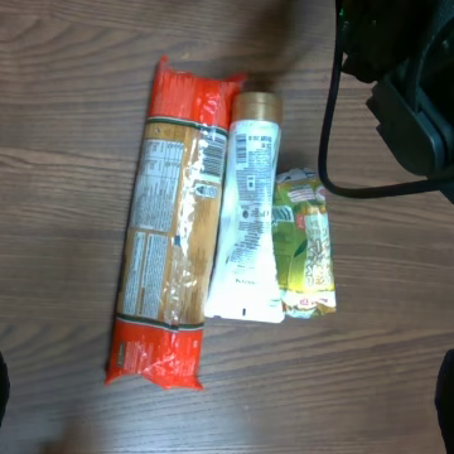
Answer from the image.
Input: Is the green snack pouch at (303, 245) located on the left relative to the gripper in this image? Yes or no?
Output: No
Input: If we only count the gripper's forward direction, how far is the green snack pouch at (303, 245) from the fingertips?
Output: About 10.2 inches
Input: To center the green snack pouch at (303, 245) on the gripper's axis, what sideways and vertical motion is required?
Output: 3.2 inches to the right, 4.2 inches down
